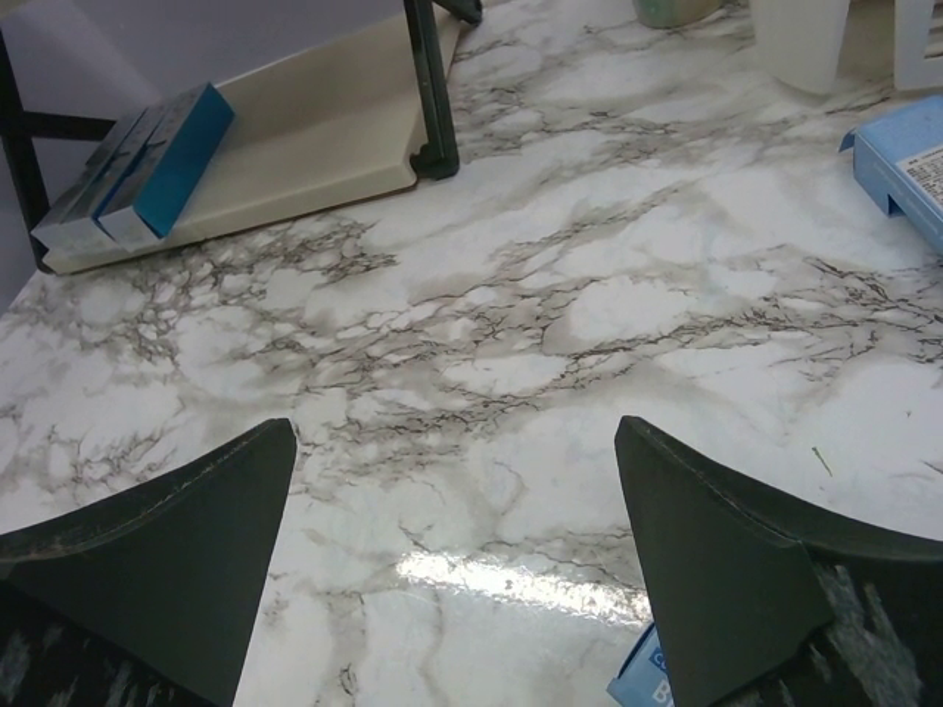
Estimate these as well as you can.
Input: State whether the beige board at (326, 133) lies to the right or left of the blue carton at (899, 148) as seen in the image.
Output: left
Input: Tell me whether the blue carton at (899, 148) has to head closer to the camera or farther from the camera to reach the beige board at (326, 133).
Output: farther
